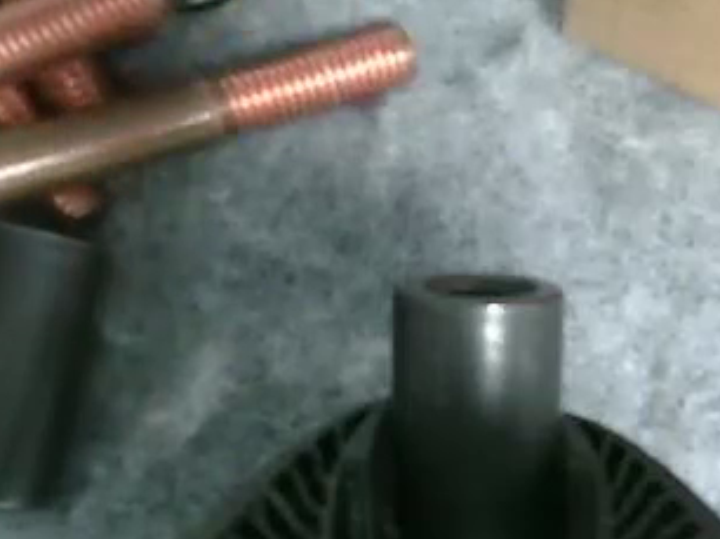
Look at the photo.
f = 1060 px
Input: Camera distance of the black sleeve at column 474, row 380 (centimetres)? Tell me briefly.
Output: About 11.0 centimetres.
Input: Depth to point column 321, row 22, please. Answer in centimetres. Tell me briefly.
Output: Roughly 15.3 centimetres.
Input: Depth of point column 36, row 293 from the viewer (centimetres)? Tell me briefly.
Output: 13.5 centimetres or so.
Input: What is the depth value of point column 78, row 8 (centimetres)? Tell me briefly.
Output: 14.1 centimetres or so.
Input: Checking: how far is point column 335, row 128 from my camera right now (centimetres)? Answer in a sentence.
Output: Point column 335, row 128 sits about 14.9 centimetres away.
